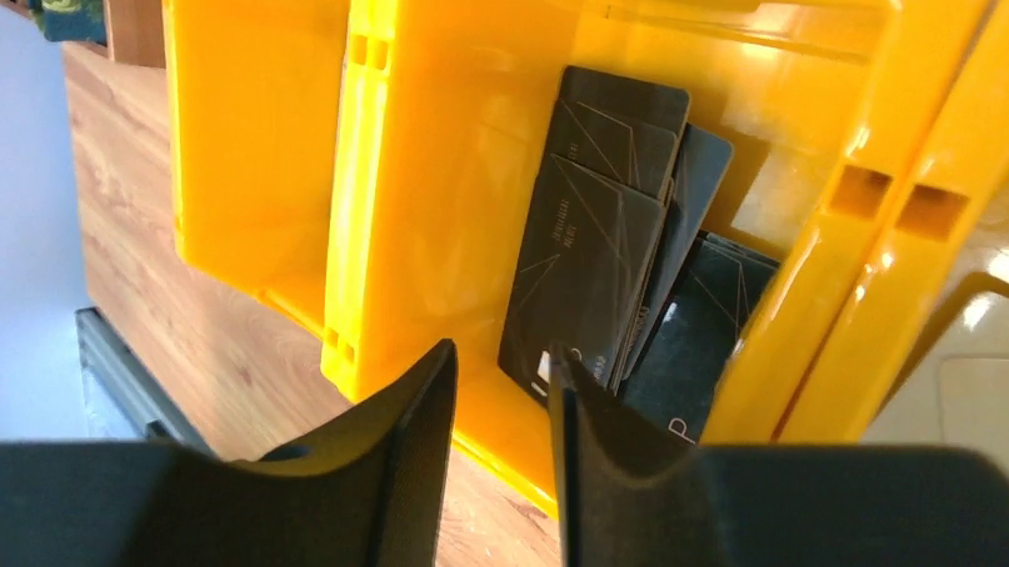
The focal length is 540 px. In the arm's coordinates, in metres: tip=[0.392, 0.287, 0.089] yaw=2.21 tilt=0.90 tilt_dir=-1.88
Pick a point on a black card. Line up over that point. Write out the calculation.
Black card: at (594, 221)
Where the gripper would land: (589, 321)
Offset right in the image ≈ 0.002 m
Offset up in the image ≈ 0.035 m
Image right, in the arm's axes = (cos(yaw), sin(yaw)) = (cos(2.21), sin(2.21)) = (-0.597, 0.803)
Image up, in the arm's axes = (-sin(yaw), cos(yaw)) = (-0.803, -0.597)
Move = offset right × image right + offset up × image up = 0.002 × (-0.597, 0.803) + 0.035 × (-0.803, -0.597) = (-0.029, -0.019) m
Goal = tip + move = (0.392, 0.287) + (-0.029, -0.019) = (0.363, 0.268) m
Distance to move = √((-0.029)² + (-0.019)²) = 0.035 m
Lined up before the move (within 0.02 m)? 0.035 ≥ 0.02, so no
